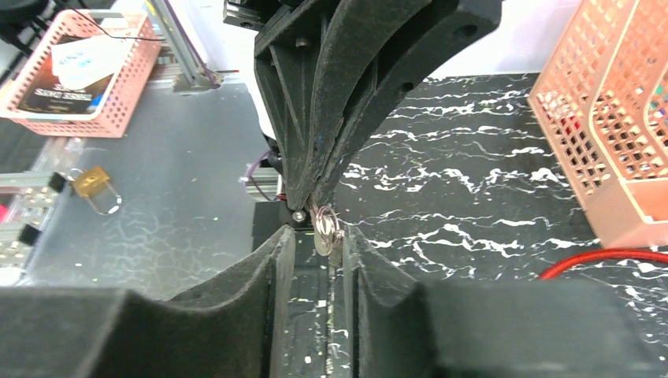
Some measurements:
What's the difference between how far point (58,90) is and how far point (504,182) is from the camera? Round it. 12cm
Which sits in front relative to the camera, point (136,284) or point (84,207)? Point (136,284)
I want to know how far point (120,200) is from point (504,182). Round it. 67cm
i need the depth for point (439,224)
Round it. 54cm
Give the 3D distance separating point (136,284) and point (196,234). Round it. 11cm
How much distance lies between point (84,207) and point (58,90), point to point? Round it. 27cm
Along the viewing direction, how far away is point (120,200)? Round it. 61cm
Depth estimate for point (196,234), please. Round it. 56cm
